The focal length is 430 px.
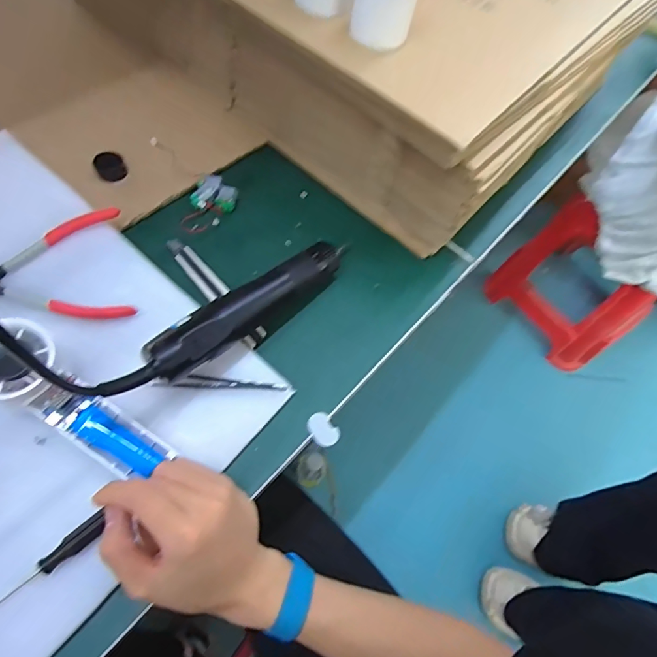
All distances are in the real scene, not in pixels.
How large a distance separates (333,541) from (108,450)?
0.333m

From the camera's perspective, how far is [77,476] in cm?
31.2

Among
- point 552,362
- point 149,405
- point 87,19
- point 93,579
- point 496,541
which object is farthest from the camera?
point 552,362

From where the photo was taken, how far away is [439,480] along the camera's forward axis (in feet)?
3.436

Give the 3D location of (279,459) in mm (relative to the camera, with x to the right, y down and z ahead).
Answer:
(-39, 105, 343)

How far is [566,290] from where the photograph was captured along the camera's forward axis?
1416mm

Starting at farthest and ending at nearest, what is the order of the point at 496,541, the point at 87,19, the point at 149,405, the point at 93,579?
the point at 496,541 → the point at 87,19 → the point at 149,405 → the point at 93,579

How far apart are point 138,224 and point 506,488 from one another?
100.1cm

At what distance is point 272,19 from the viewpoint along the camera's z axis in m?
0.376

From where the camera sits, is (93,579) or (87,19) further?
(87,19)

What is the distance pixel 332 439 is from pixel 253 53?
1.242 ft

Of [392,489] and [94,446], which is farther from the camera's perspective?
[392,489]

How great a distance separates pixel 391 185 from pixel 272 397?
0.241 m

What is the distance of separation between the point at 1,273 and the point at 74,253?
59mm

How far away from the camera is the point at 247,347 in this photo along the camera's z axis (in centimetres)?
37.9

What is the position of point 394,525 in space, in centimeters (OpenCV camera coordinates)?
(15.0, 44.9, 98.0)

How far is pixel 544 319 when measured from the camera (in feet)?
3.847

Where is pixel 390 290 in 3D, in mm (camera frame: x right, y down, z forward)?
(65, -40, 445)

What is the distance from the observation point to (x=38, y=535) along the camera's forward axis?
29.3 cm

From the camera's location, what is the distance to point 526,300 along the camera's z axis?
3.885 ft

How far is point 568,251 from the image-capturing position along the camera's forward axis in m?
1.395

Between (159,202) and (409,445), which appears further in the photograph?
(409,445)

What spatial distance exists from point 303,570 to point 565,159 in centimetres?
57.3
